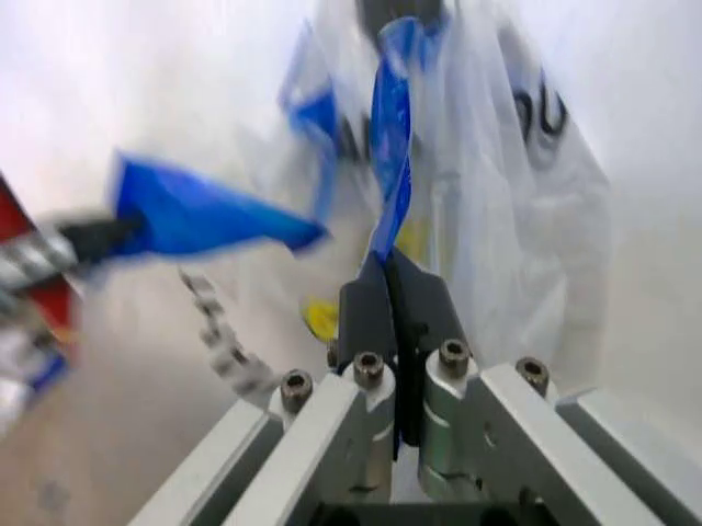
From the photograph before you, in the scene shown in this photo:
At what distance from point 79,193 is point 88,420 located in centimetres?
45.4

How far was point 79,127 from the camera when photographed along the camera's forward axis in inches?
19.84

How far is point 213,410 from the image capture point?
0.705 meters

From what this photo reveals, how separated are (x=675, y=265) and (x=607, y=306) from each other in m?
0.053

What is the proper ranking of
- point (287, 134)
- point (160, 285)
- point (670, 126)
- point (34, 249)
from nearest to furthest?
point (34, 249) → point (670, 126) → point (287, 134) → point (160, 285)

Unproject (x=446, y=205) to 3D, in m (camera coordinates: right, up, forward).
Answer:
(0.081, 0.036, 0.291)

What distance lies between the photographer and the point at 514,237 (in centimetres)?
28.9

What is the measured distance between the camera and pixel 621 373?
0.342 meters

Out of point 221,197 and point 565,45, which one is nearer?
point 221,197

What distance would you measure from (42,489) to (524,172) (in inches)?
39.02

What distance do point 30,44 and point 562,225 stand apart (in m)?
0.644

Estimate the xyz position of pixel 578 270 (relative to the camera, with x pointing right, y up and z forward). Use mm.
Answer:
(193, -4, 295)

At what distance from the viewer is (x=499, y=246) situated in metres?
0.293

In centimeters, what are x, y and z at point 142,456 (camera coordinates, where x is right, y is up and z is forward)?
(-43.9, -30.7, 74.8)

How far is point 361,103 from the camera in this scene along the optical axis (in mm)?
290

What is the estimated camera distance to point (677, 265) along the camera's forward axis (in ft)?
0.944

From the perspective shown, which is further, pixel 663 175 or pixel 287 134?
pixel 287 134

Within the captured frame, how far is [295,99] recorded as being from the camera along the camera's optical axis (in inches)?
13.95

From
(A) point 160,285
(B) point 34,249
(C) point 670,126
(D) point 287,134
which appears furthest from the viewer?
(A) point 160,285

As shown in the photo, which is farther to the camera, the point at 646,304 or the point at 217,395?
the point at 217,395

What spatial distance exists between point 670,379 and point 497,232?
21.4cm

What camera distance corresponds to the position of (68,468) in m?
0.761

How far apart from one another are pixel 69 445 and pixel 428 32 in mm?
983
